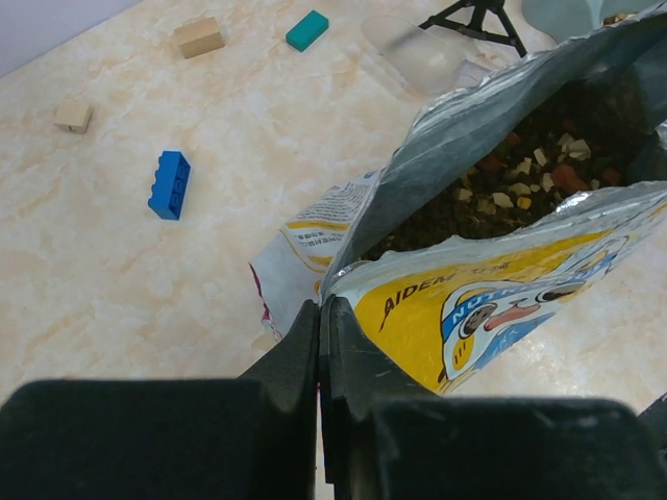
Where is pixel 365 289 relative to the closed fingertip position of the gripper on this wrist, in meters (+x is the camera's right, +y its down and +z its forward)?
(0.013, -0.006, 0.005)

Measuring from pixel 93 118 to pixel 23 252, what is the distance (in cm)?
17.0

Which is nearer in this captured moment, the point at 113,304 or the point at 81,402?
the point at 81,402

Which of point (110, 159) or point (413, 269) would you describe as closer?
point (413, 269)

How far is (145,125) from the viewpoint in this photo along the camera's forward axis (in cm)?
50.8

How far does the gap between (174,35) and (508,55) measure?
15.23 inches

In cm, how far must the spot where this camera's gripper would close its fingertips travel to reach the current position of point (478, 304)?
10.4

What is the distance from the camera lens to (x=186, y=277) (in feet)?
1.47

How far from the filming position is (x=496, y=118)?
0.17 metres

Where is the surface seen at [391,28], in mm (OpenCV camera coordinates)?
(65, -250, 508)

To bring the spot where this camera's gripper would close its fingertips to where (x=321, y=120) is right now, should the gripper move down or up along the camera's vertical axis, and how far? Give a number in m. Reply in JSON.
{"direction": "up", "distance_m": 0.164}

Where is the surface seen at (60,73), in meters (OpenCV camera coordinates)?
(-0.331, -0.215, 0.537)

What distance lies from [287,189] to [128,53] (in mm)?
275

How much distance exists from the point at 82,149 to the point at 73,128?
0.081ft

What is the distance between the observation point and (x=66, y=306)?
1.456 ft

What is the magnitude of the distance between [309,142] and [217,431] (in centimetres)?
48.0

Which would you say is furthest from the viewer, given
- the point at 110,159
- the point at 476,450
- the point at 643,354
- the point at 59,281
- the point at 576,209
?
the point at 110,159

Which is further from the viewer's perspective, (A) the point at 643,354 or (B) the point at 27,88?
(B) the point at 27,88

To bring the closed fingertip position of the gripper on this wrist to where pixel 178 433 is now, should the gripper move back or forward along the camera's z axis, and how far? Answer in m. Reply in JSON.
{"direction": "back", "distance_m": 0.118}

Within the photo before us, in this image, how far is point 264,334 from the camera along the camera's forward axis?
428 millimetres

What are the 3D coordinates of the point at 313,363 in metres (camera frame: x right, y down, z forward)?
(-0.004, 0.023, 0.093)

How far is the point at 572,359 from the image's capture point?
1.347ft

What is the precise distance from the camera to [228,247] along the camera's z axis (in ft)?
1.50

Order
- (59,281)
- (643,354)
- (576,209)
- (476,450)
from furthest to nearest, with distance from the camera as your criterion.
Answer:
(59,281) → (643,354) → (576,209) → (476,450)

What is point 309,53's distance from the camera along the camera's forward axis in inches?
20.89

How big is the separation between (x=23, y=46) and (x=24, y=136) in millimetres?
116

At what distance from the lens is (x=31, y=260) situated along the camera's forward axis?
461mm
